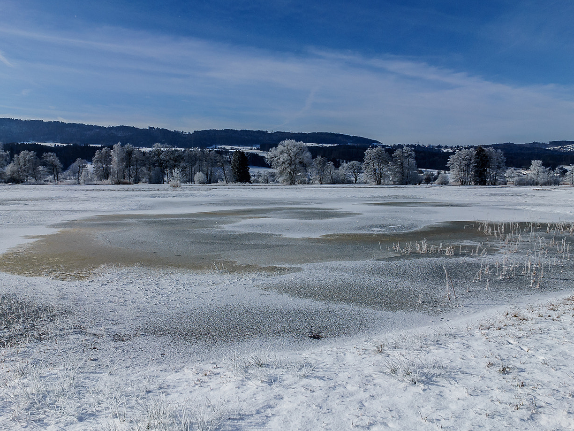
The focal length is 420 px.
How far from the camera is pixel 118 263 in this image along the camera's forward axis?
12450 millimetres

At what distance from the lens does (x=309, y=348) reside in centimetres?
666

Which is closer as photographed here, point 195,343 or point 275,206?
point 195,343

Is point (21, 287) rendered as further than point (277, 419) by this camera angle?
Yes

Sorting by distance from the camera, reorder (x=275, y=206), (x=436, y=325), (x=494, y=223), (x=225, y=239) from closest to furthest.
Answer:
(x=436, y=325)
(x=225, y=239)
(x=494, y=223)
(x=275, y=206)

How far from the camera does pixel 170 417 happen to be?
14.3 ft

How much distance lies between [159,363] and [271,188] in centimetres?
5094

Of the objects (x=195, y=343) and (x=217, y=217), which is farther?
(x=217, y=217)

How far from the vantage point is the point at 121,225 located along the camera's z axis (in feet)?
67.4

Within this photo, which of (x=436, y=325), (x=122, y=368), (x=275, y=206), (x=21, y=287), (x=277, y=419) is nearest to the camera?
(x=277, y=419)

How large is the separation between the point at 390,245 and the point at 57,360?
37.8ft

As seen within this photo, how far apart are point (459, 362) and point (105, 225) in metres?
18.7

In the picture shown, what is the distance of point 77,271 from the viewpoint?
11401 mm

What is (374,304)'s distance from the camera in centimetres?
878

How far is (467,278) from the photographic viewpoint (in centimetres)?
1067

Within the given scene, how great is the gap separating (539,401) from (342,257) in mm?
8830

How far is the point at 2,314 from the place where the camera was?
8.07 meters

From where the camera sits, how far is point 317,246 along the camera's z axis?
15.1 m

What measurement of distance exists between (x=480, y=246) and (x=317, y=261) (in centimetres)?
630

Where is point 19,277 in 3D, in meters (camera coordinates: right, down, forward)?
(-6.70, 1.56, 10.65)

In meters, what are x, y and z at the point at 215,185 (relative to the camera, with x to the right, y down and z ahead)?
(-10.89, -4.58, 64.94)

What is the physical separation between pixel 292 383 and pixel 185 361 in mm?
1850

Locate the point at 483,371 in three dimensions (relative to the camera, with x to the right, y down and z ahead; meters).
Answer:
(2.43, 1.92, 5.31)
